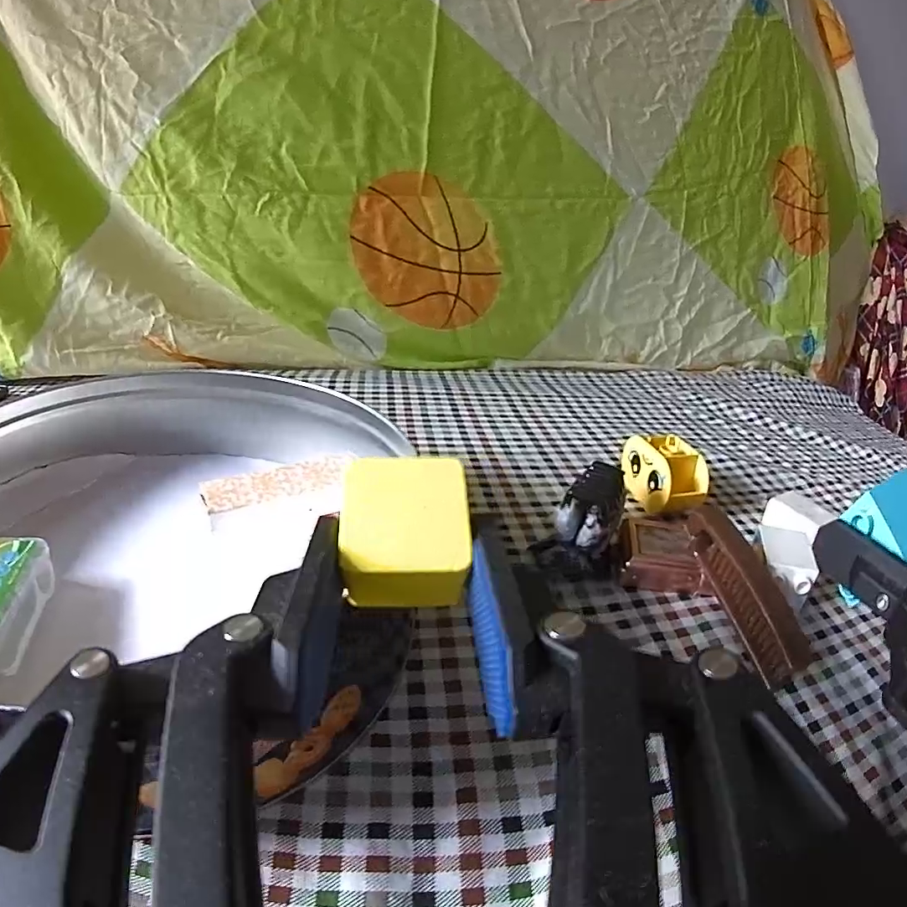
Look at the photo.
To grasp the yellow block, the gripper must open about one inch.
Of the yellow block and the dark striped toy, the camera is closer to the yellow block.
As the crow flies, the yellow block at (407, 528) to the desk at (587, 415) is fifteen inches.
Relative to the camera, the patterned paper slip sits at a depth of nine inches.
